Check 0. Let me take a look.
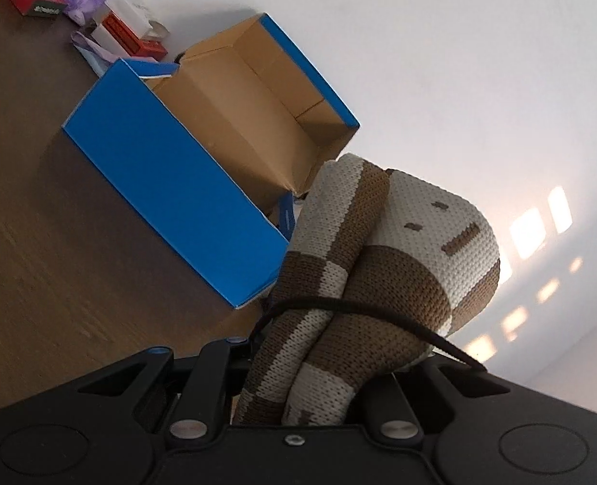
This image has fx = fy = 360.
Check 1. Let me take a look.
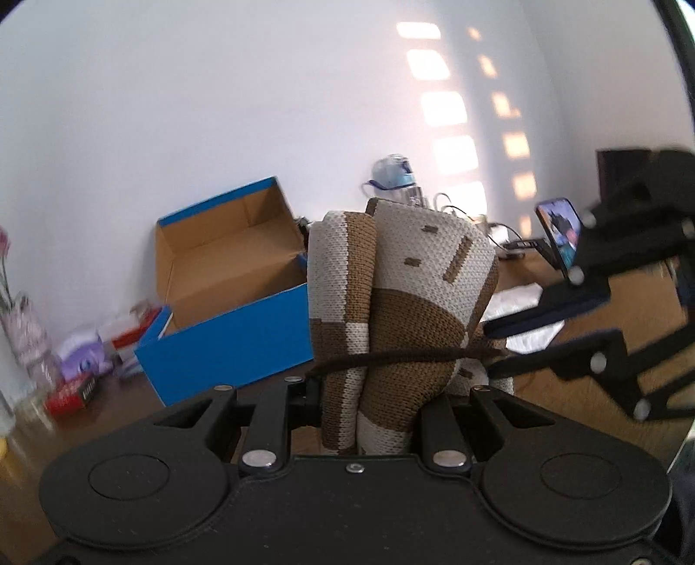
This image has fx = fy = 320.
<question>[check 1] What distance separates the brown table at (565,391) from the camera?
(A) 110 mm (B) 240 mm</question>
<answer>B</answer>
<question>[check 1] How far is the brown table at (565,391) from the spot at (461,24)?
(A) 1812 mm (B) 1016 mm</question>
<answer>B</answer>
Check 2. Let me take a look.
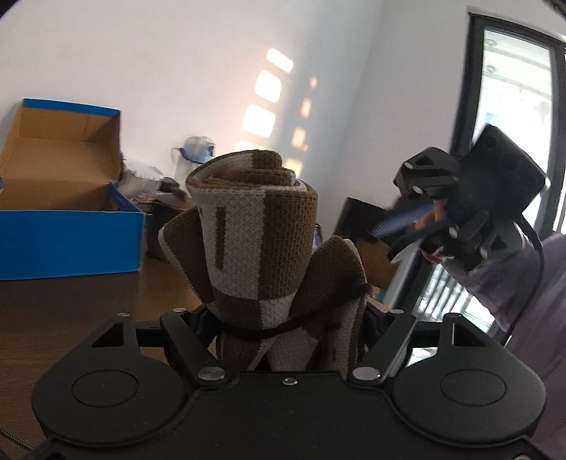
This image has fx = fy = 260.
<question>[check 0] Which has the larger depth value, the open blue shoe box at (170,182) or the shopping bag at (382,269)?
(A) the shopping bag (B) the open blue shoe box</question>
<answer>B</answer>
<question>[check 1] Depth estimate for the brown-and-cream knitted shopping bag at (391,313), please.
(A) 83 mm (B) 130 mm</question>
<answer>A</answer>
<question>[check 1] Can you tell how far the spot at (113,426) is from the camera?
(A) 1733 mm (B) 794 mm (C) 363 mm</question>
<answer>C</answer>
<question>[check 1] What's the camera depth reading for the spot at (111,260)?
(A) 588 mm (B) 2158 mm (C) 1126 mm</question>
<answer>A</answer>
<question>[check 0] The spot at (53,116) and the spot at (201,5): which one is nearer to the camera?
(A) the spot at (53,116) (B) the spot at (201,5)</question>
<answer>A</answer>
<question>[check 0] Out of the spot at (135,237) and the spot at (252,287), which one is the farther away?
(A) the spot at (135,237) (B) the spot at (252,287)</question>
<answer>B</answer>
